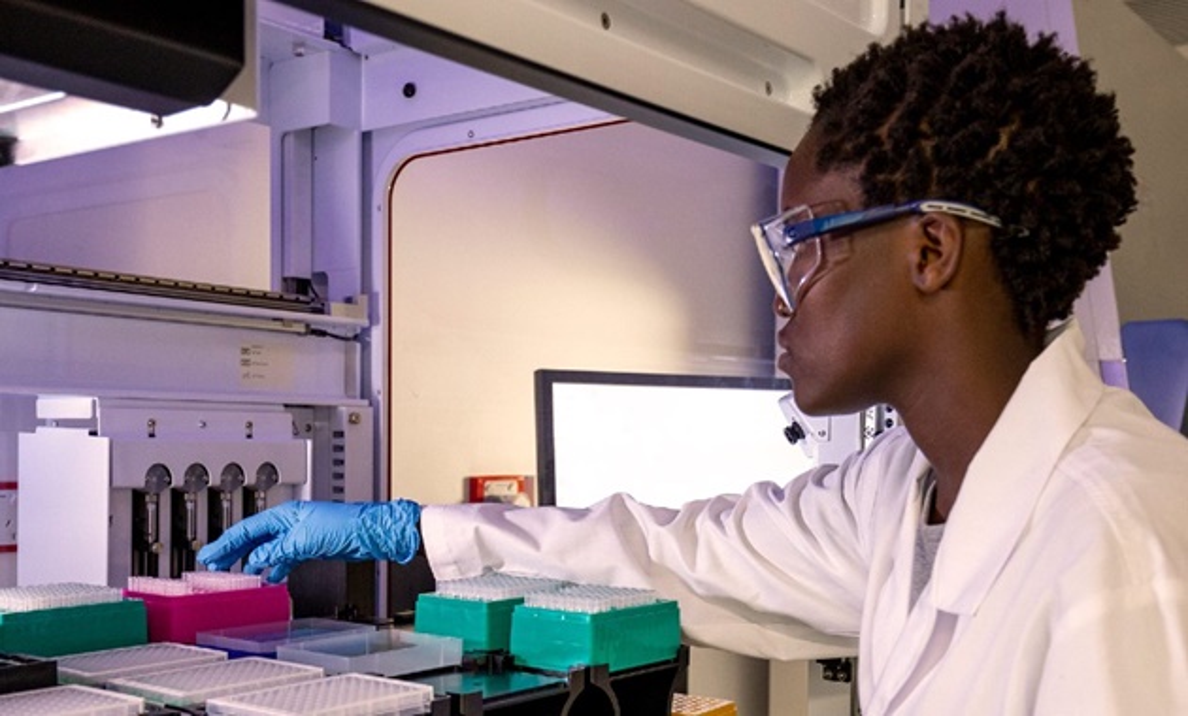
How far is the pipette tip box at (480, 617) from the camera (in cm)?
158.0
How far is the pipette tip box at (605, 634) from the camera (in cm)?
150.0
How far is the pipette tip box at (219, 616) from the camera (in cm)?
164.6
